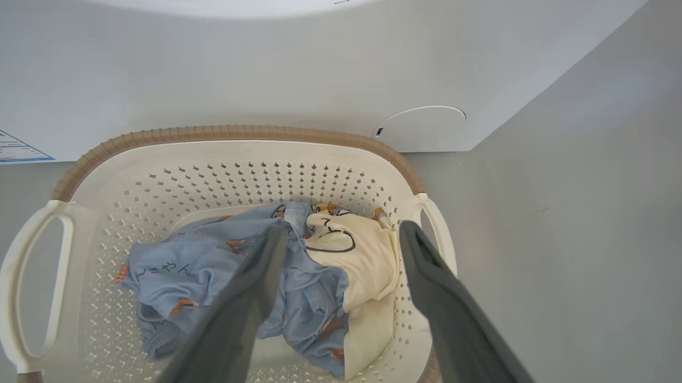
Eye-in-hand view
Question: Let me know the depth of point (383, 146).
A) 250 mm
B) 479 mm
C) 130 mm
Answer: A

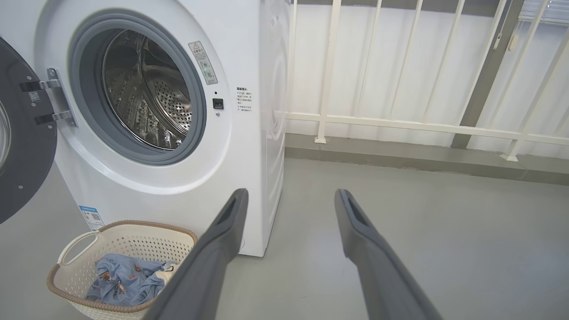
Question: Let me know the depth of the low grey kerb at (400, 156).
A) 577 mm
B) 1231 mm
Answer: B

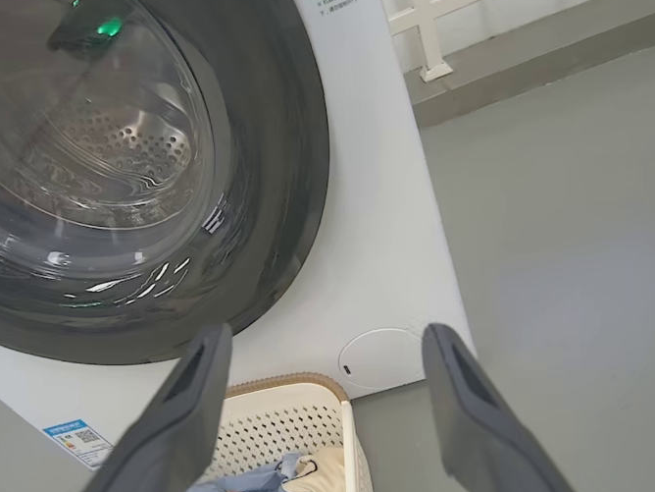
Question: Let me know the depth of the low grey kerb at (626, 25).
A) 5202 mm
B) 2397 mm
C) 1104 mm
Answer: C

